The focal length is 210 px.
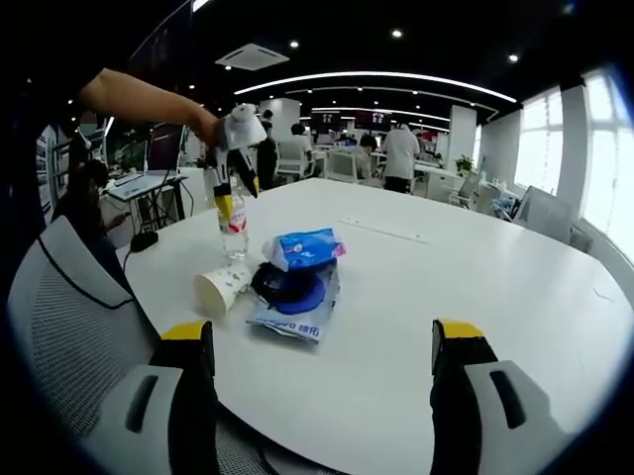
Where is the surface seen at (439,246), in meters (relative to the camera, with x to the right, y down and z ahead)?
(0.340, 0.037, 0.537)

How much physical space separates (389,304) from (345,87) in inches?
230.46

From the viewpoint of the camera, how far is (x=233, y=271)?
0.31 meters

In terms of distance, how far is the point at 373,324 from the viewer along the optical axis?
0.29 metres

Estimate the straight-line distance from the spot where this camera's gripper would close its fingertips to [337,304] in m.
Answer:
0.21

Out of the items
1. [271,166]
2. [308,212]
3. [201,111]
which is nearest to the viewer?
[201,111]

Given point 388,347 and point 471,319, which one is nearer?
point 388,347

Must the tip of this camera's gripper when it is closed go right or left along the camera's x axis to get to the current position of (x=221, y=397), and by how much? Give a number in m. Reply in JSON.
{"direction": "left", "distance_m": 0.125}

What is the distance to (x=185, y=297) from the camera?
1.002 ft

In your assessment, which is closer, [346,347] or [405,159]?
[346,347]

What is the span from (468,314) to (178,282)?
21.84 inches

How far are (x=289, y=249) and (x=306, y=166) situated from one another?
302.0cm

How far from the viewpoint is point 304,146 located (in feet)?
9.77

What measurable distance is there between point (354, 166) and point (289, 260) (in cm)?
230.5

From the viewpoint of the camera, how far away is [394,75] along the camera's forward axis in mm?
3187

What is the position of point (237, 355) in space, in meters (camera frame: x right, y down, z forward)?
(-0.109, 0.159, 0.224)

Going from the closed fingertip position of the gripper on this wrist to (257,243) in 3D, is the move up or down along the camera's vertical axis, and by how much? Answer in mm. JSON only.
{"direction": "up", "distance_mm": 31}

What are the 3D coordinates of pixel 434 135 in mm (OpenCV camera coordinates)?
(3264, -2863, 4934)

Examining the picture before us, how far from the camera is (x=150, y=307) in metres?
0.26

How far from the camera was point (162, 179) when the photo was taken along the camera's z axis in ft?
2.01

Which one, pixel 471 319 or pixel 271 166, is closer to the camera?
pixel 471 319

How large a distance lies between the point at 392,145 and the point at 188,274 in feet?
9.15

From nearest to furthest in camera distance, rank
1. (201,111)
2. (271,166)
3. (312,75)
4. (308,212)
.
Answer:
1. (201,111)
2. (308,212)
3. (271,166)
4. (312,75)

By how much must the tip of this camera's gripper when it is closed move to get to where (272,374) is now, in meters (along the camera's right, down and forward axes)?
(-0.070, 0.114, 0.079)

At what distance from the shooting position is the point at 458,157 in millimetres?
4442

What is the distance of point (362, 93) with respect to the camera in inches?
198.09

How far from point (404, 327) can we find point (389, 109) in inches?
258.50
